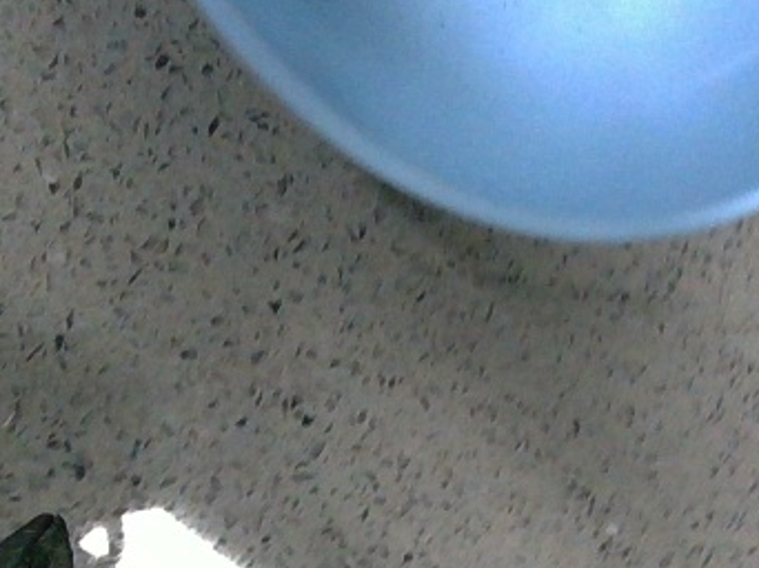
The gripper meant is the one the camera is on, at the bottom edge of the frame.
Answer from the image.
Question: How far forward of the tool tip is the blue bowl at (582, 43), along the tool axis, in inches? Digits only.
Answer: 3.8

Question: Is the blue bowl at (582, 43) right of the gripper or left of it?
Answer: right

